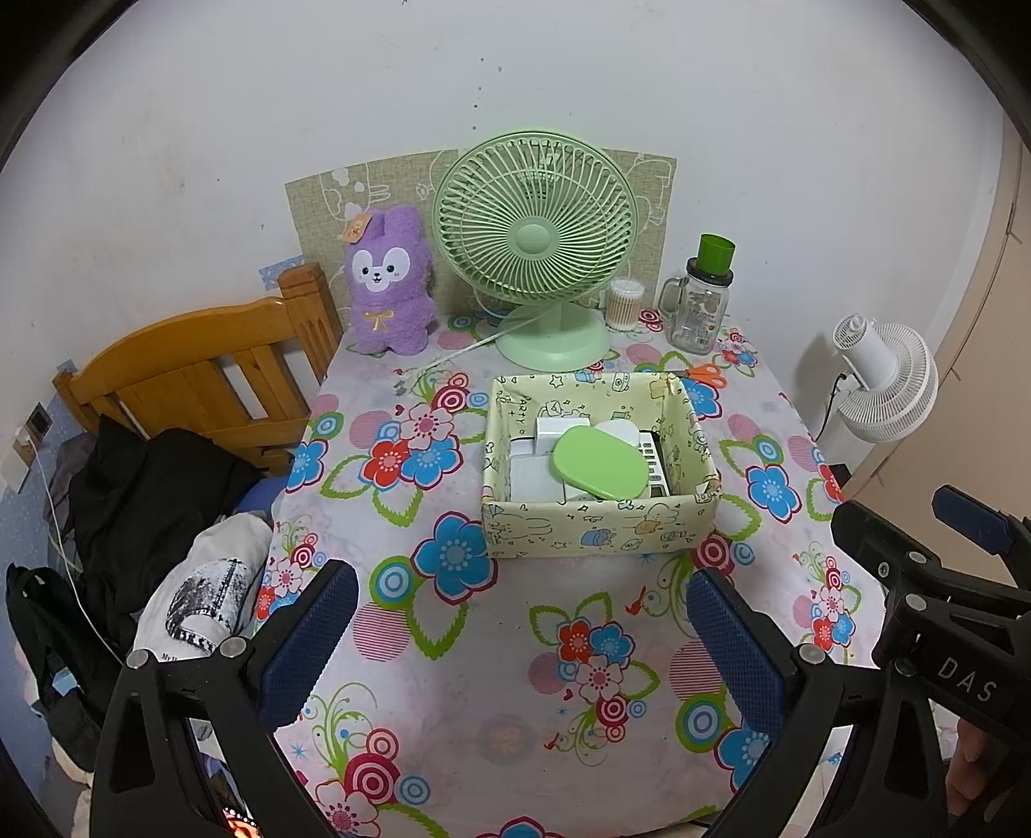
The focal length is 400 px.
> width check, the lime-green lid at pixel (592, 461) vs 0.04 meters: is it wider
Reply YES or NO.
YES
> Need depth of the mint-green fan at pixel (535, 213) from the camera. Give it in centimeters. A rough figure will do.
33 centimeters from the camera.
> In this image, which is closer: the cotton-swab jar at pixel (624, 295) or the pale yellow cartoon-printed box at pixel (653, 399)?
The pale yellow cartoon-printed box sits closer.
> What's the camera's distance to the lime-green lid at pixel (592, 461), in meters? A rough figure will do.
The lime-green lid at pixel (592, 461) sits about 0.36 meters away.
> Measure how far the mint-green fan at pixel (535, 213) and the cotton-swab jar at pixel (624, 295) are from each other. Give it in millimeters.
It comes to 268 millimeters.
